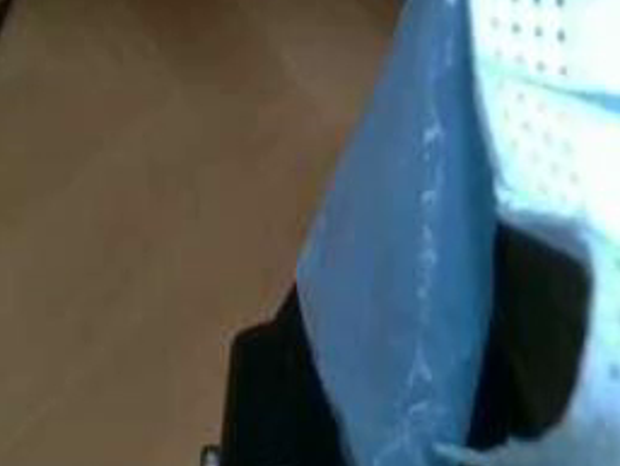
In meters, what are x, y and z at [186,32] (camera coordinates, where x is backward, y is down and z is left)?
(-1.030, -0.193, 0.158)

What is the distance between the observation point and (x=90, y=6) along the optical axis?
1003 millimetres

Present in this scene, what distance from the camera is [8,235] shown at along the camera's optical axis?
0.87m

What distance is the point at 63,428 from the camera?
2.677ft

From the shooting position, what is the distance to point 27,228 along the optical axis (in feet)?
2.89

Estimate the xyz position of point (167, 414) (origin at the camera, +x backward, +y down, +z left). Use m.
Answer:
(-0.850, 0.150, 0.155)

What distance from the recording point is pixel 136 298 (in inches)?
34.96

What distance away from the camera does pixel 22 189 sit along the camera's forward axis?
89.6 centimetres

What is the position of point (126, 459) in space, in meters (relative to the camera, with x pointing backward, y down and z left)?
(-0.821, 0.182, 0.194)

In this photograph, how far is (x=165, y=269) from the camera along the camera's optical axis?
91.0 centimetres

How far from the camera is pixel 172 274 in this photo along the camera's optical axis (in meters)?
0.91

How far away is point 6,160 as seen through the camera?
2.963ft
